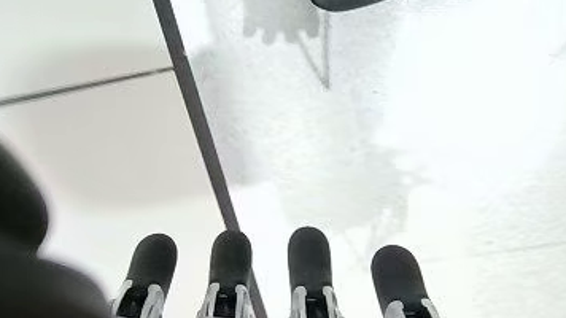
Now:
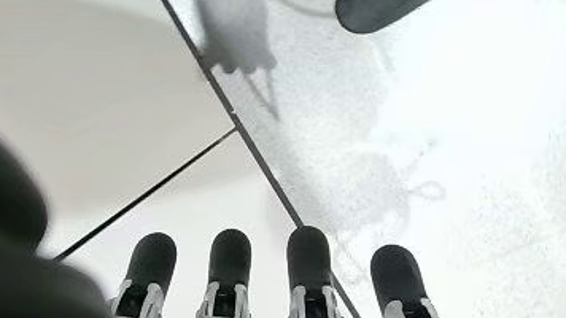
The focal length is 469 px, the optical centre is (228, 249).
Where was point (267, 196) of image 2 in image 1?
[189, 148]
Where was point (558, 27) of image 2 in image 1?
[510, 59]
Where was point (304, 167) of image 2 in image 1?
[242, 131]
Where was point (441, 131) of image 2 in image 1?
[377, 131]
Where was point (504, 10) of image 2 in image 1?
[465, 27]
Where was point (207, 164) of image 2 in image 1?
[125, 97]
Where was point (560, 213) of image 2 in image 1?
[464, 240]
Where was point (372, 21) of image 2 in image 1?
[337, 0]
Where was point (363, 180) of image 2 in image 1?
[294, 159]
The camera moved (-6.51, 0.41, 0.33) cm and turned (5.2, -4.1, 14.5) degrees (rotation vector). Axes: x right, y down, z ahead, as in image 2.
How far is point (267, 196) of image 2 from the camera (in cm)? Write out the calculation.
In image 1: (189, 148)
Lens distortion: small
Without the rotation = (189, 148) rotated by (-5.2, 4.1, -14.5) degrees = (204, 200)
Parallax in x = 204 - 267 = -63 px
Pixels from centre = 204 - 228 = -24 px
Depth = (focal length * move right - pixels from centre * move ahead) / parallax = (469 * (-6.51) - (-24) * 0.33) / (-63) = (-3053.19 - (-7.92)) / (-63) = -3045.27 / (-63) = 48.3 cm
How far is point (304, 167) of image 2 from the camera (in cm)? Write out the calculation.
In image 1: (242, 131)
Lens distortion: small
Without the rotation = (242, 131) rotated by (-5.2, 4.1, -14.5) degrees = (251, 171)
Parallax in x = 251 - 304 = -53 px
Pixels from centre = 251 - 228 = 23 px
Depth = (focal length * move right - pixels from centre * move ahead) / parallax = (469 * (-6.51) - 23 * 0.33) / (-53) = (-3053.19 - 7.59) / (-53) = -3060.78 / (-53) = 57.8 cm
